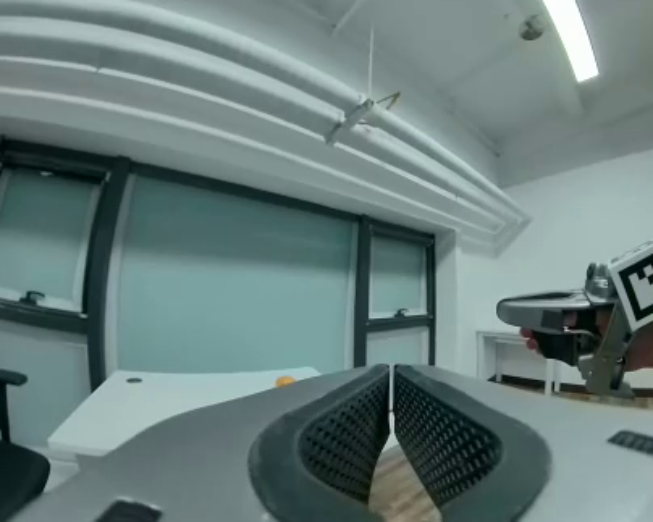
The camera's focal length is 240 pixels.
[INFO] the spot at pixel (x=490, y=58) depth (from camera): 1.49 m
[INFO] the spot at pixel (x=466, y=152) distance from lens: 2.24 m
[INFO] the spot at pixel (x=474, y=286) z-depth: 2.24 m
